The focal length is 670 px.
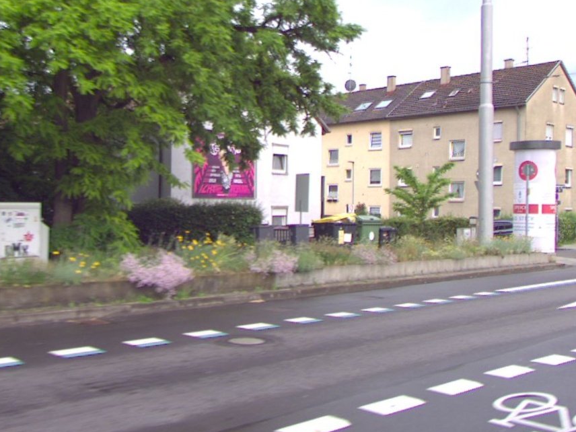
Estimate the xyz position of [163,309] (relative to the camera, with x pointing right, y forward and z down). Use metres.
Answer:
(-2.05, 10.86, 1.49)

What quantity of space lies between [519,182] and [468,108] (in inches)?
867

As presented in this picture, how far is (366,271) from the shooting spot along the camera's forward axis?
16.1 meters

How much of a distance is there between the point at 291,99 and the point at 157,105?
692 cm

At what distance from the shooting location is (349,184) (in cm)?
5354

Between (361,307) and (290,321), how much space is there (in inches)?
88.6

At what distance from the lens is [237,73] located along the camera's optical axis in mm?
16470

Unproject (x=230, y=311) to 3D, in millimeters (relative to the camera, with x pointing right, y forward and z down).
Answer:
(-946, 10779, 1484)

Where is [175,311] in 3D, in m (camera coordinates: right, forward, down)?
(-1.86, 10.83, 1.51)

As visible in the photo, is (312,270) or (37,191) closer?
(312,270)

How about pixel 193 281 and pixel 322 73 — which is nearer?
pixel 193 281

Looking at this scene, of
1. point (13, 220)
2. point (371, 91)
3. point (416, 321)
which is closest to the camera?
point (416, 321)

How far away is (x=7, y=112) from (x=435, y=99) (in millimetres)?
41418

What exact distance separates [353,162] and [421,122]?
636 cm

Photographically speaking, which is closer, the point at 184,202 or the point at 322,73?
the point at 322,73

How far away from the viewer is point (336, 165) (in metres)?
54.4

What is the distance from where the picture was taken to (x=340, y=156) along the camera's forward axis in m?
54.1

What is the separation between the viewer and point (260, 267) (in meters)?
13.3

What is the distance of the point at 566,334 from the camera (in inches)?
370

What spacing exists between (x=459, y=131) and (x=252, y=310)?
1524 inches

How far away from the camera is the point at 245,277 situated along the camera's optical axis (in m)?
13.1

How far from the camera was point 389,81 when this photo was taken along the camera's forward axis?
5486cm

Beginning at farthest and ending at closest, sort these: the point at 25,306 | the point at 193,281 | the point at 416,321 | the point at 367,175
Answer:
the point at 367,175 > the point at 193,281 > the point at 416,321 > the point at 25,306
